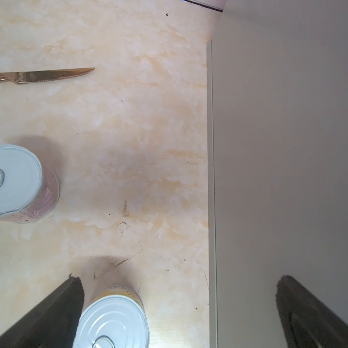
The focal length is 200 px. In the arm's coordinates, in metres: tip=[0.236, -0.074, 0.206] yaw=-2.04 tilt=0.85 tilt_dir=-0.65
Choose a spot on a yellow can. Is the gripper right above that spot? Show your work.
Yellow can: at (113, 328)
Spot straight below the gripper: (145, 269)
Gap right in the picture ≈ -0.032 m
Gap up in the picture ≈ -0.047 m
Picture right, in the arm's axes = (cos(yaw), sin(yaw)) = (cos(-2.04), sin(-2.04)) = (-0.452, -0.892)
Picture up, in the arm's axes = (-sin(yaw), cos(yaw)) = (0.892, -0.452)
Move = gap right × picture right + gap up × picture up = -0.032 × (-0.452, -0.892) + (-0.047) × (0.892, -0.452) = (-0.027, 0.050) m
Goal = tip + move = (0.236, -0.074) + (-0.027, 0.050) = (0.209, -0.024) m
Distance to move = √((-0.027)² + 0.050²) = 0.057 m
Lined up (within 0.02 m)? 0.057 ≥ 0.02, so no
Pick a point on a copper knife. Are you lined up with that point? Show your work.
Copper knife: at (8, 77)
Spot straight below the gripper: (145, 269)
Gap right in the picture ≈ -0.220 m
Gap up in the picture ≈ 0.255 m
Picture right, in the arm's axes = (cos(yaw), sin(yaw)) = (cos(-2.04), sin(-2.04)) = (-0.452, -0.892)
Picture up, in the arm's axes = (-sin(yaw), cos(yaw)) = (0.892, -0.452)
Move = gap right × picture right + gap up × picture up = -0.220 × (-0.452, -0.892) + 0.255 × (0.892, -0.452) = (0.327, 0.081) m
Goal = tip + move = (0.236, -0.074) + (0.327, 0.081) = (0.563, 0.007) m
Distance to move = √(0.327² + 0.081²) = 0.337 m
Lined up (within 0.02 m)? 0.337 ≥ 0.02, so no
